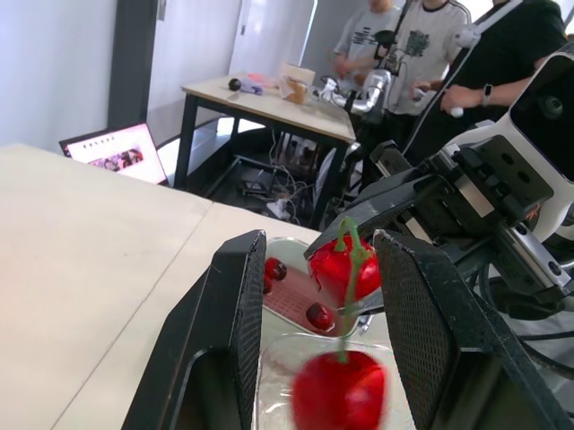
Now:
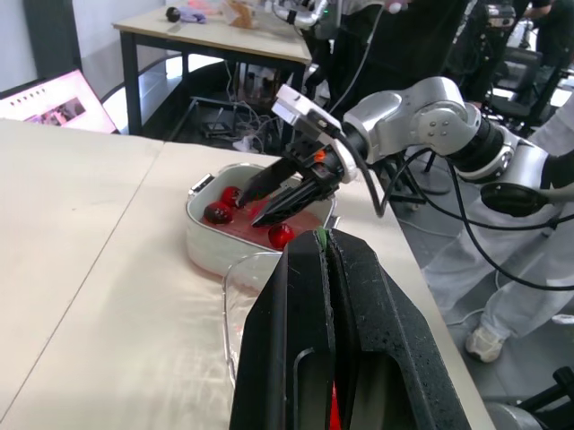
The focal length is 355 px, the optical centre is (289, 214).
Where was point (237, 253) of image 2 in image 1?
[275, 328]
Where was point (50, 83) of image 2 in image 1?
[120, 133]
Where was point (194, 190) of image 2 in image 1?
hidden
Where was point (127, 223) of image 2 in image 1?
[170, 277]
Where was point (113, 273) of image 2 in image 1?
[150, 326]
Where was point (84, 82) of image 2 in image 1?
[148, 134]
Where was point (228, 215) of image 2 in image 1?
[268, 286]
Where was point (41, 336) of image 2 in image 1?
[77, 379]
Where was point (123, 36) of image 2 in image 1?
[188, 98]
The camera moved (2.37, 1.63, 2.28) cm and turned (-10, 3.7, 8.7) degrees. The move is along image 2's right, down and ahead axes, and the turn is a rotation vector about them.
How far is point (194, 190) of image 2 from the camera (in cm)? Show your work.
Match in image 1: hidden, so can't triangulate
Estimated depth: about 36.4 cm
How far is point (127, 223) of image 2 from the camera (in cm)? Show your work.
Match in image 1: (170, 277)
Lens distortion: small
Without the rotation = (170, 277) rotated by (10, -3.7, -8.7) degrees = (153, 234)
Parallax in x = 153 - 127 = 26 px
Pixels from centre = 153 - 289 = -136 px
Depth = (focal length * move right - pixels from centre * move ahead) / parallax = (355 * 2.37 - (-136) * 2.28) / 26 = (841.35 - (-310.08)) / 26 = 1151.43 / 26 = 44.3 cm
